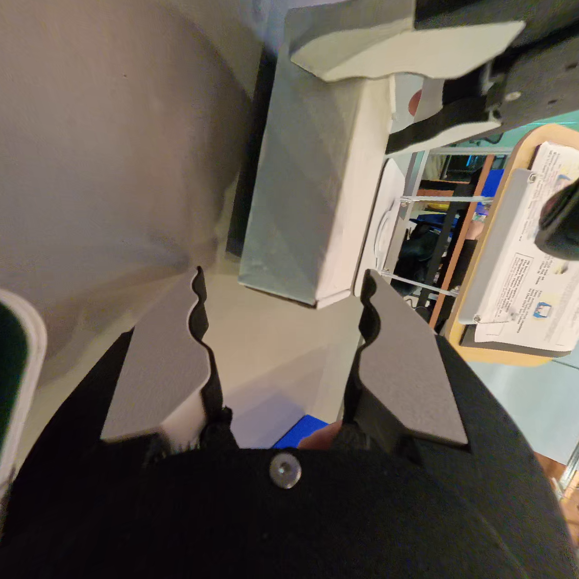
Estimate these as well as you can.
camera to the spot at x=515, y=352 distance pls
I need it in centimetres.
Estimated at 43.2cm.
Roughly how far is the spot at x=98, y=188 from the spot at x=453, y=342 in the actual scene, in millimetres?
Close to 460mm.
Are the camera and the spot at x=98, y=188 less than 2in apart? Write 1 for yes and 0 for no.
0
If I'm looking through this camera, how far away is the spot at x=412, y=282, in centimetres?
I'd say 46.4cm.
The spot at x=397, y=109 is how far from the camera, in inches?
Looks like 15.2in.
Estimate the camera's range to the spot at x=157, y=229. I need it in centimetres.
Maybe 12.6cm.
